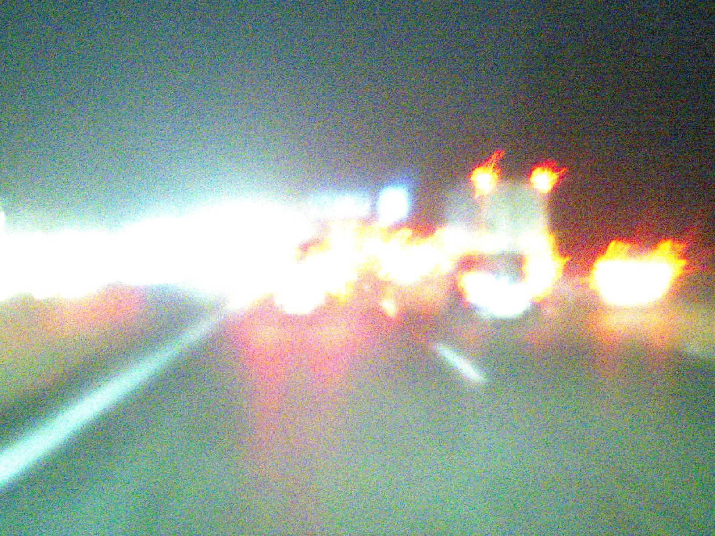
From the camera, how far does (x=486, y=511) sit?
8760mm

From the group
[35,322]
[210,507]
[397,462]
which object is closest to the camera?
[210,507]

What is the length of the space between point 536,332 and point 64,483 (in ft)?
61.2

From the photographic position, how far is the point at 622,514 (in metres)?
8.84

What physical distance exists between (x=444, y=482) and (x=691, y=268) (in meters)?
26.0

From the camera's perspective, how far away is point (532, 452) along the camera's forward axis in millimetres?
11319

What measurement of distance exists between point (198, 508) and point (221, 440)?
3.49m

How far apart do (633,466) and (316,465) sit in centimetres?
219

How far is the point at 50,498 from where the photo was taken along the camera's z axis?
910cm

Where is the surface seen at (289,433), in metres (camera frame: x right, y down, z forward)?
(-0.56, 1.35, 12.53)

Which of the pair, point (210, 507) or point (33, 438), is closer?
point (210, 507)

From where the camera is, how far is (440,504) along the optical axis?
9019mm

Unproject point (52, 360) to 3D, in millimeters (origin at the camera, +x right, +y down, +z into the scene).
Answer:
(-3415, 1032, 17107)

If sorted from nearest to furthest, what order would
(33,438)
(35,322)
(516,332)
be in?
(33,438), (35,322), (516,332)

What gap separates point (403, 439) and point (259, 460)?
171 cm

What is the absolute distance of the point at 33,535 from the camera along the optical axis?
26.3 feet

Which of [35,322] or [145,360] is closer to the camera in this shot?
[35,322]

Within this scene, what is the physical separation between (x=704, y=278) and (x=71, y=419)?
24.4m

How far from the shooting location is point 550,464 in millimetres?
10522

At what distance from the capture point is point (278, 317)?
28792 millimetres

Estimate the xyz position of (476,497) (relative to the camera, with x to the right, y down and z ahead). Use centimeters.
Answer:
(72, 138, 926)

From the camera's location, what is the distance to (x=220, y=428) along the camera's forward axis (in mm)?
12532

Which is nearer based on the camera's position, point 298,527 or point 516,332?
point 298,527
